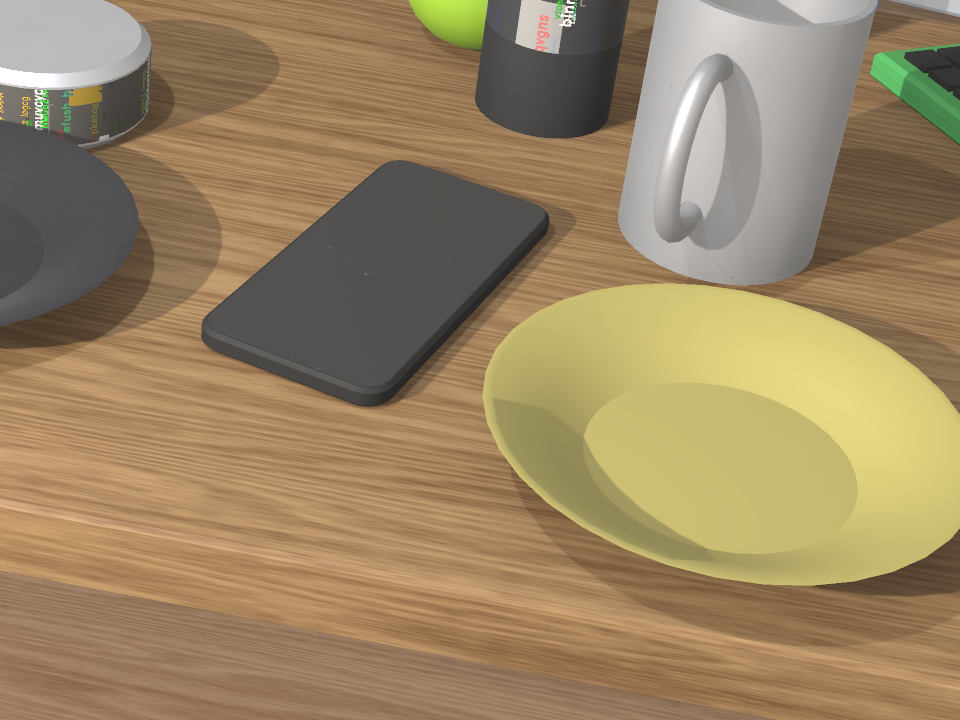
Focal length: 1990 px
Prompt: distance from the phone at (376, 282) to the mug at (744, 133), in centimeters?
Response: 14.7 centimeters

Prompt: the camera and the plate at (728, 433) less than 110 centimeters apart?
Response: yes

Prompt: please estimate depth for the mug at (744, 133)
Answer in centimeters.
Response: 73.9 centimeters

Prompt: Quick one: depth of the phone at (376, 282), in centimeters?
Response: 73.1 centimeters

Prompt: Tell me if the point at (46, 28) is nearer to the camera than 40 centimeters.
Response: no

Prompt: The plate at (728, 433) and the point at (852, 87): distance, in centimeters?
Response: 15.3 centimeters

